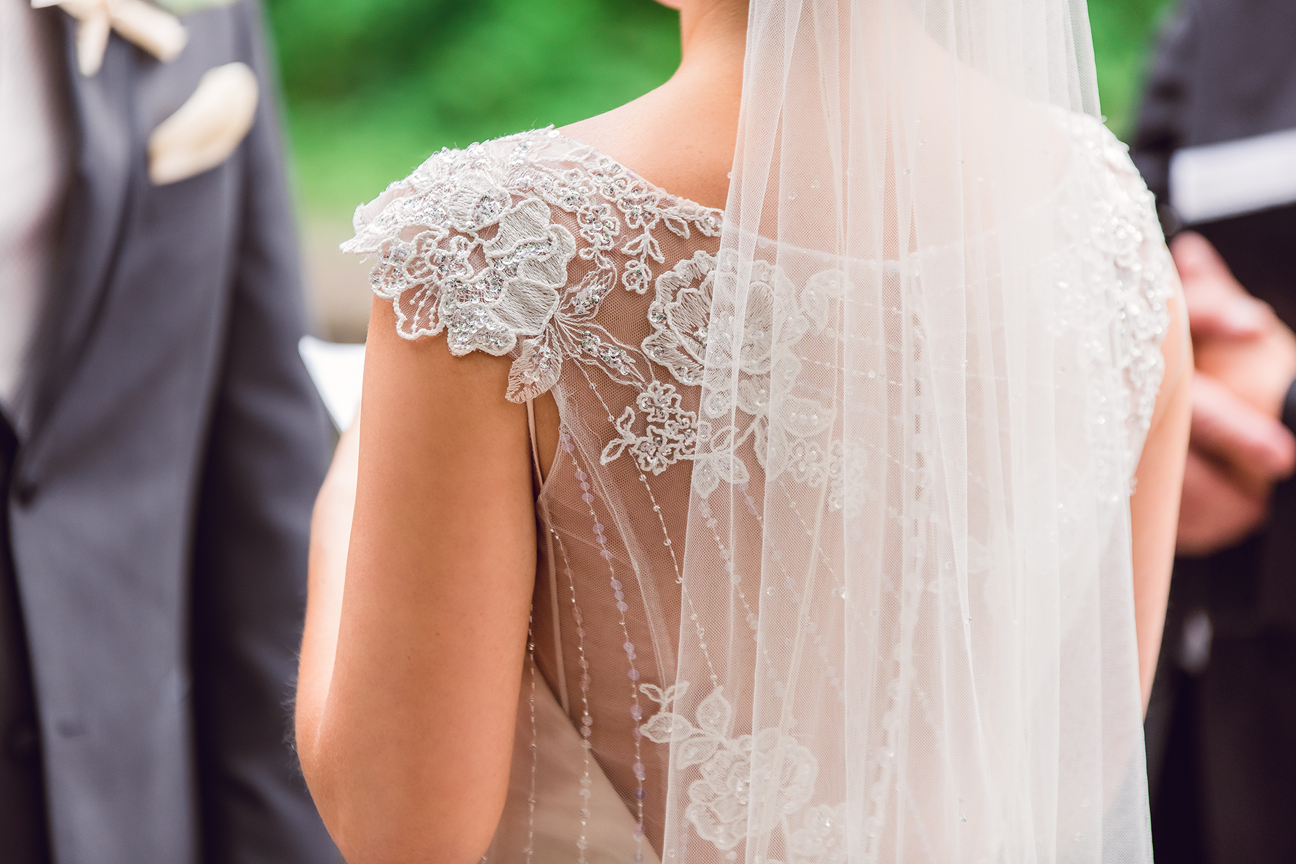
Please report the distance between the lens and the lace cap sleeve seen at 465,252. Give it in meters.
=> 0.694 meters
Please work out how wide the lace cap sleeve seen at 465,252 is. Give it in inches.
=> 3.7 inches
